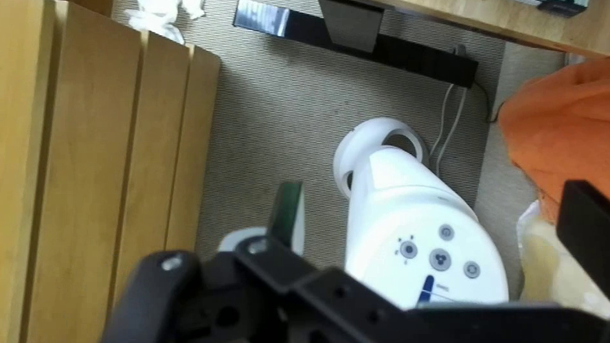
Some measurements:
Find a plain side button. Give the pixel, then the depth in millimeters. (471,269), 345 millimetres
